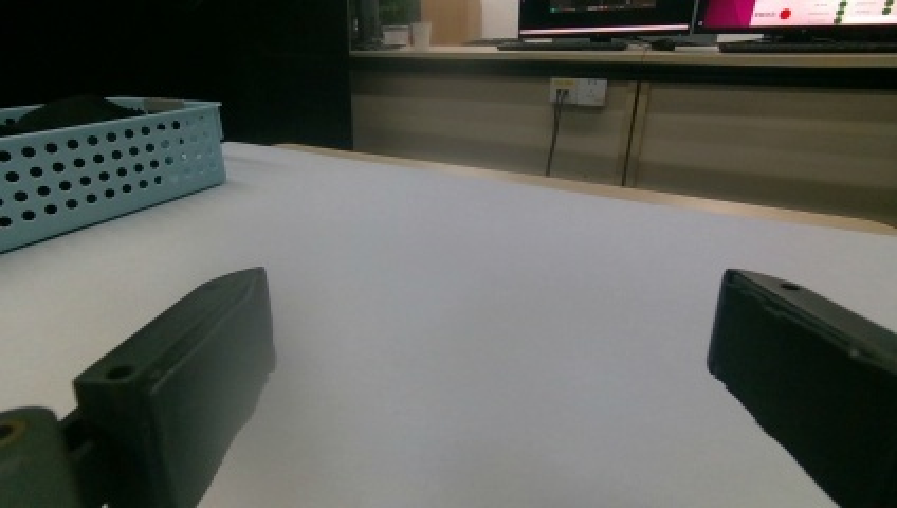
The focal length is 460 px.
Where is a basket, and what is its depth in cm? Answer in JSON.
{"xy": [94, 172], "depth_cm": 38.8}
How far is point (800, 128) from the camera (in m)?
1.230
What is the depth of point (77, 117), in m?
0.458
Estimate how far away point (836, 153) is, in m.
1.222
